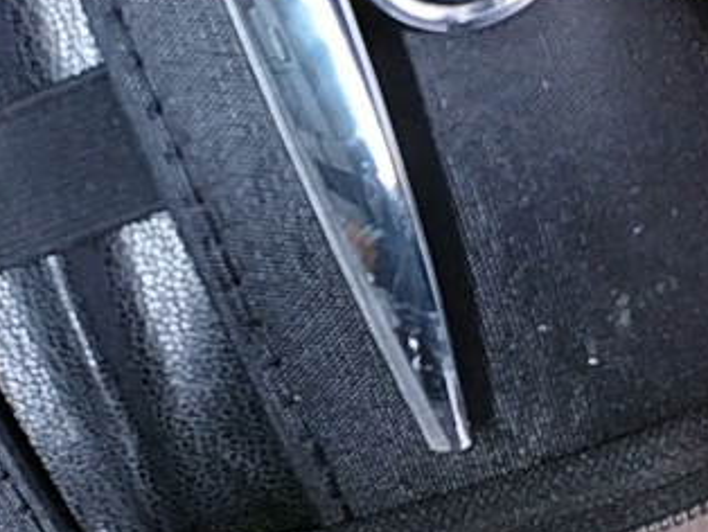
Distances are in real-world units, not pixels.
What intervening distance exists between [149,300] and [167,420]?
0.051 ft

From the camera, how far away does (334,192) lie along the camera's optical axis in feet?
0.256

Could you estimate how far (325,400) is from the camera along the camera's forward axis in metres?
0.088

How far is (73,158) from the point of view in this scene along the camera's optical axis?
0.079 m

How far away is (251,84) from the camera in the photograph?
7.6 cm

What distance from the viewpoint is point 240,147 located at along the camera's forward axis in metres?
0.078

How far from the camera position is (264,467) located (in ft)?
0.305

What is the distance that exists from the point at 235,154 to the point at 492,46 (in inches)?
1.13

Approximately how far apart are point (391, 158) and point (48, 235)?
39mm

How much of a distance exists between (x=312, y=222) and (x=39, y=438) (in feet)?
0.144

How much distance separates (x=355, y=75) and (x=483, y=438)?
45 mm

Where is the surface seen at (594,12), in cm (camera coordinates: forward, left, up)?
(7.3, -2.5, 2.6)

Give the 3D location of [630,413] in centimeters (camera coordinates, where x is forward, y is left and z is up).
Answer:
(8.8, -3.3, -1.8)

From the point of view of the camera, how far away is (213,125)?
0.078 metres

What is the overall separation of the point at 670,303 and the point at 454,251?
27 millimetres

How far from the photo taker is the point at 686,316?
8.4cm

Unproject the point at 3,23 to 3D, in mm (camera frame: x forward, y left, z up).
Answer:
(74, 38, 26)

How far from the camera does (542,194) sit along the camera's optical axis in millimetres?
80
